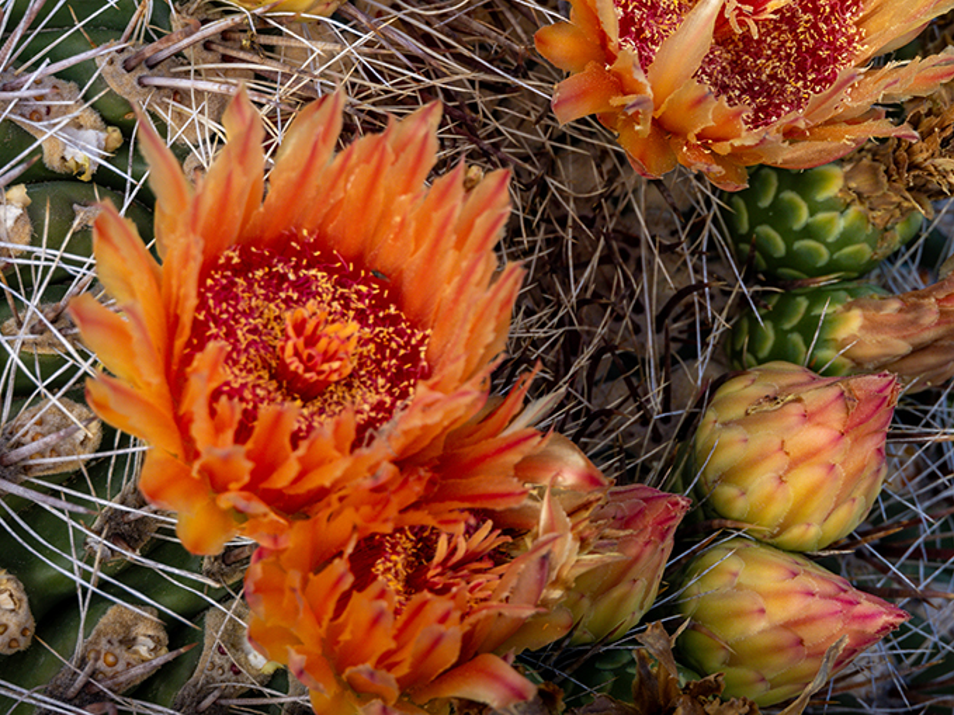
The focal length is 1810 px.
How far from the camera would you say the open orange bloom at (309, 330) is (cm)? 18.7 cm.
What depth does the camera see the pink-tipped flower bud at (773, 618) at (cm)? 20.1 cm.
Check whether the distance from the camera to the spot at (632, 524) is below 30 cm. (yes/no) Yes.
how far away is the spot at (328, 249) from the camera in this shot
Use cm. 19.4 cm.
